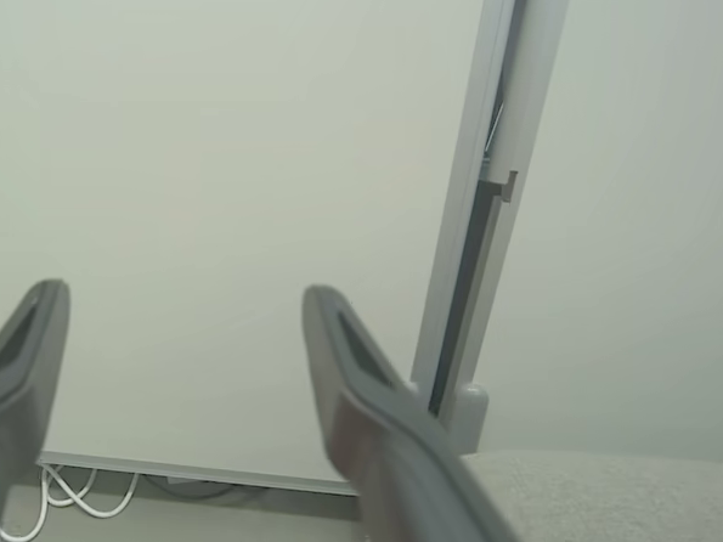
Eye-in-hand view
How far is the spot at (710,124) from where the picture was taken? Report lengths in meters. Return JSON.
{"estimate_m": 0.71}
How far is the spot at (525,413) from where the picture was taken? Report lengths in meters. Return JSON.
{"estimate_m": 0.82}
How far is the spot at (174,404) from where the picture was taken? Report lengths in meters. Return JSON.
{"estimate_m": 0.74}
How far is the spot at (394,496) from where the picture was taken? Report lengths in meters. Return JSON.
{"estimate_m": 0.07}
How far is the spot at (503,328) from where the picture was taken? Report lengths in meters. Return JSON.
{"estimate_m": 0.77}
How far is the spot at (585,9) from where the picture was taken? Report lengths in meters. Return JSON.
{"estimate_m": 0.65}
